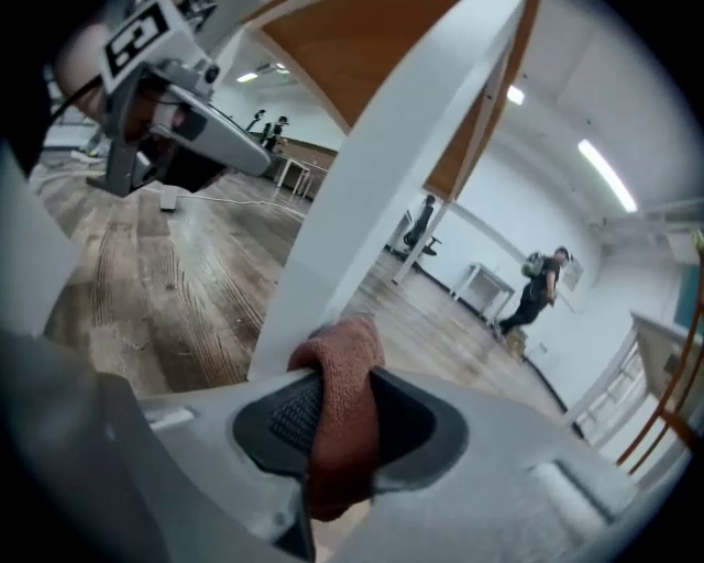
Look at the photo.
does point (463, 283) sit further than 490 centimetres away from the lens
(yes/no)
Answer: No.
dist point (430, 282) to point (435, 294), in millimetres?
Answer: Looks like 938 millimetres.
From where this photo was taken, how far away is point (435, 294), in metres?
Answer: About 1.905 metres from the camera.
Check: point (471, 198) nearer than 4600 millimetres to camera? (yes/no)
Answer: Yes.
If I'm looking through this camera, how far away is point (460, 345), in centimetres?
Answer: Point (460, 345) sits about 83.0 centimetres away.
